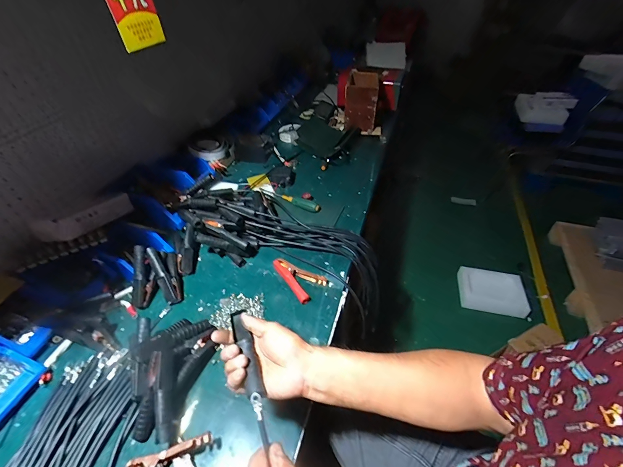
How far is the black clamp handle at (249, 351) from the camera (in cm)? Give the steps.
Opposite edges: (240, 310), (260, 396)
Actual span ≈ 12.9 cm
Span in pixels = sqrt((260 - 240)^2 + (396 - 310)^2) = 88 px
Focal length ≈ 300 px
Depth = focal length * actual span / span in pixels = 300 * 12.9 / 88 = 44.0 cm
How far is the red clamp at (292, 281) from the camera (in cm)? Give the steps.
Opposite edges: (275, 259), (310, 300)
Actual span ≈ 13.2 cm
Span in pixels = sqrt((310 - 275)^2 + (300 - 259)^2) = 54 px
Depth = focal length * actual span / span in pixels = 300 * 13.2 / 54 = 73.3 cm
